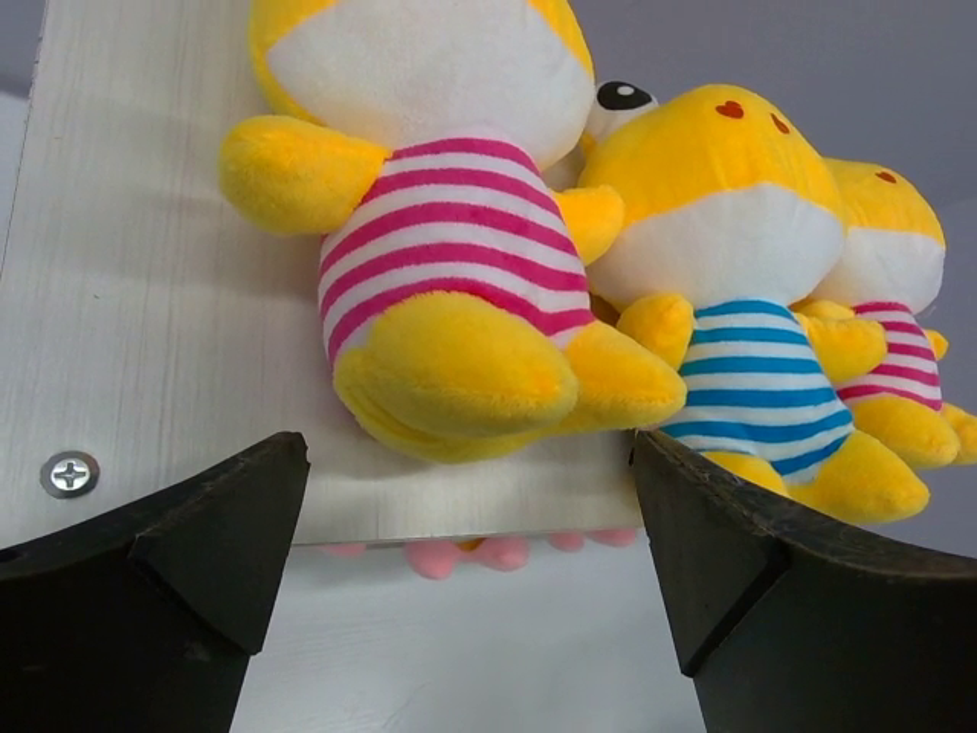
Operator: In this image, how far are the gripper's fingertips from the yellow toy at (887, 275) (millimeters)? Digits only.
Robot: 256
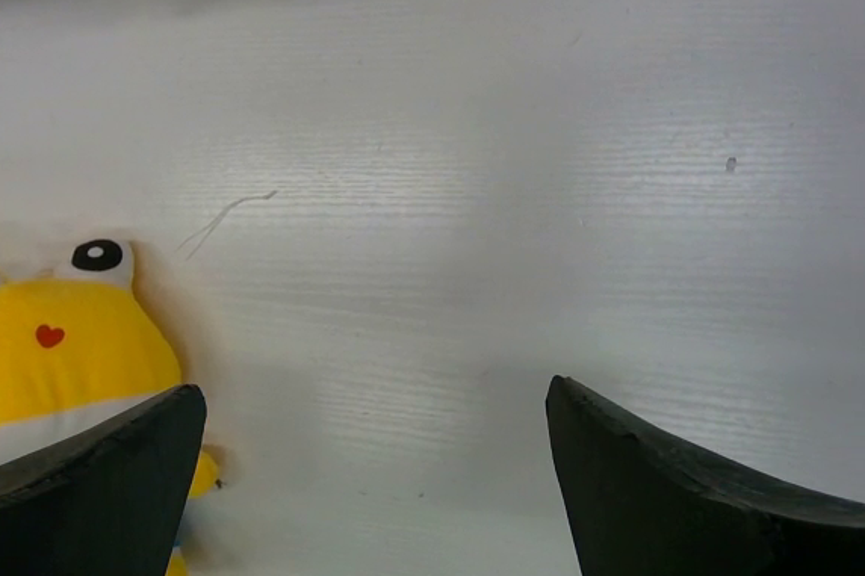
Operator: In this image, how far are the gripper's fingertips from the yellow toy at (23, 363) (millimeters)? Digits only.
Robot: 185
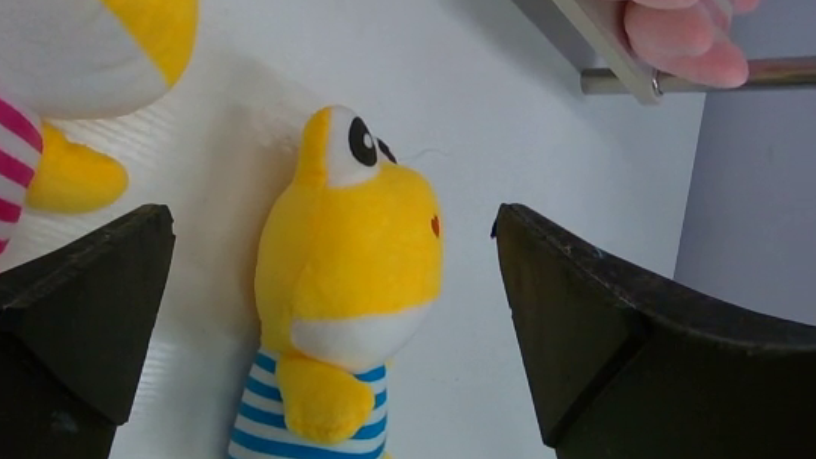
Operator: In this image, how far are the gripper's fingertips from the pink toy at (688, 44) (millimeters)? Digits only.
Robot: 347
